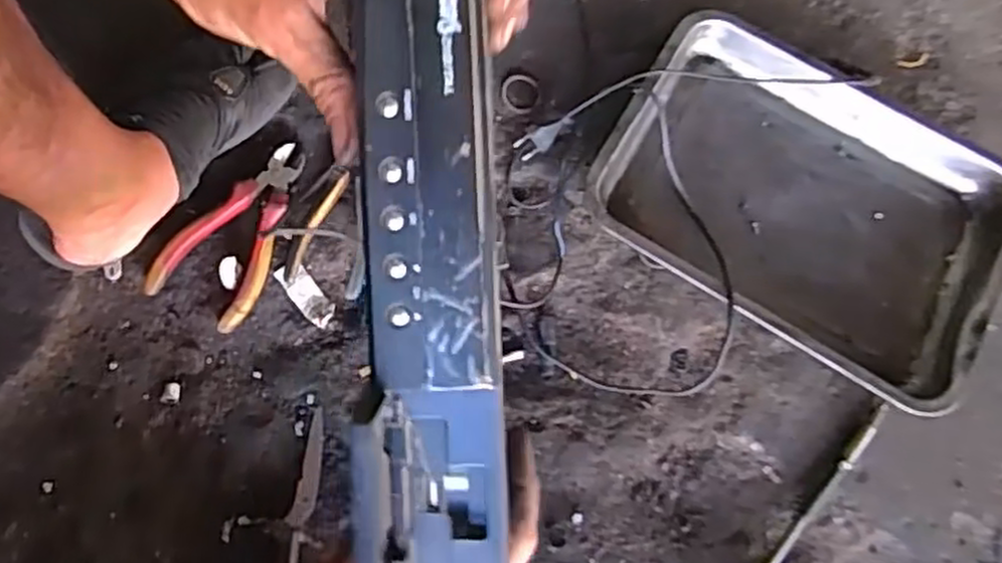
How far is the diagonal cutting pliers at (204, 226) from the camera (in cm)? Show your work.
Edges: (304, 155), (217, 329)
Actual span across the view ~ 17.4 cm
Span in pixels = sqrt((304 - 217)**2 + (329 - 155)**2) = 195 px
Focal length ~ 750 px
Depth = focal length * actual span / span in pixels = 750 * 17.4 / 195 = 66.9 cm
